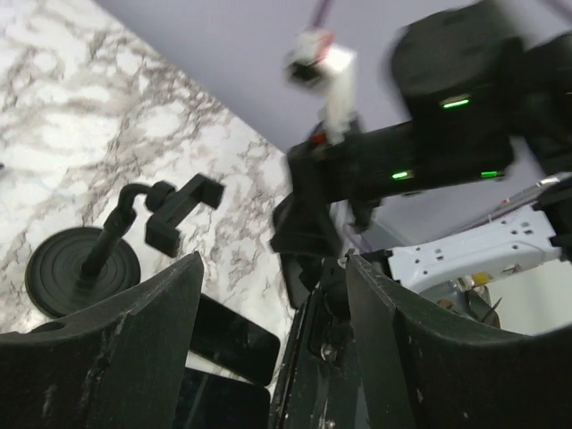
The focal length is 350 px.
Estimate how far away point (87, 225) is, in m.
0.418
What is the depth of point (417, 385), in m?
0.070
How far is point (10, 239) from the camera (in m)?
0.364
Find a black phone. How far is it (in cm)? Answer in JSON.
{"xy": [225, 339], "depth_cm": 45.1}
